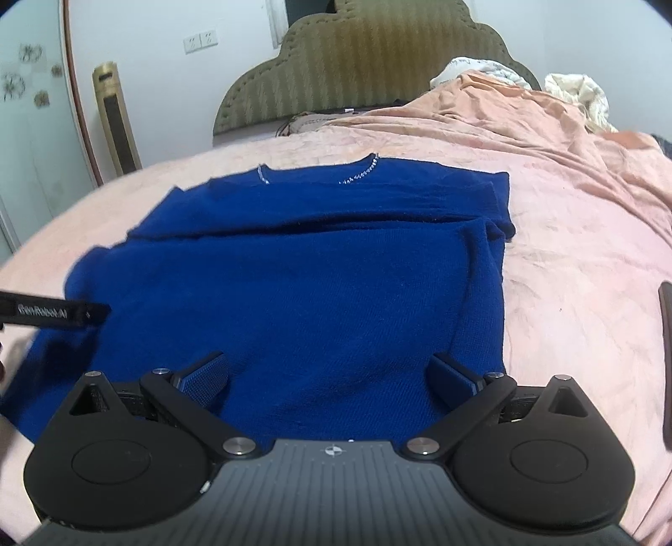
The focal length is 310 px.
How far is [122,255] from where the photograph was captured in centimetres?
25.7

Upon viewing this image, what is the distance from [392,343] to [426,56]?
1777 mm

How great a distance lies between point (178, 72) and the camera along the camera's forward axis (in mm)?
1158

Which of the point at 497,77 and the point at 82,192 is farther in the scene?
the point at 82,192

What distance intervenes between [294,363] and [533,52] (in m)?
2.46

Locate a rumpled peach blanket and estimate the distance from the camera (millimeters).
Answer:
[546,126], 485 millimeters

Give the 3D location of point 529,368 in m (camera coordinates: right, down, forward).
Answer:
(0.103, 0.045, 0.135)

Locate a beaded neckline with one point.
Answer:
[356, 177]

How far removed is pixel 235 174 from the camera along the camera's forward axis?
0.48 meters

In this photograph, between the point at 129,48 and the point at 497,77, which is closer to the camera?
the point at 497,77

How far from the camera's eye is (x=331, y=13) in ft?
3.69

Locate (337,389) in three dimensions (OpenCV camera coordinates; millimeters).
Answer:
(3, 49, 139)

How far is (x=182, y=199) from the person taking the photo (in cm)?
39.0

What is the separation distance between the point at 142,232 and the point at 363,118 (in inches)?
22.29

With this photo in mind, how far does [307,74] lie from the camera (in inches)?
50.73

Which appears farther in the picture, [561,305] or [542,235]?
[542,235]

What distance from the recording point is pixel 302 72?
1278 millimetres

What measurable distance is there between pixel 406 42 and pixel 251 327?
1737mm

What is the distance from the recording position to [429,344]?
0.15 m

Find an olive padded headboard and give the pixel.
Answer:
[365,63]
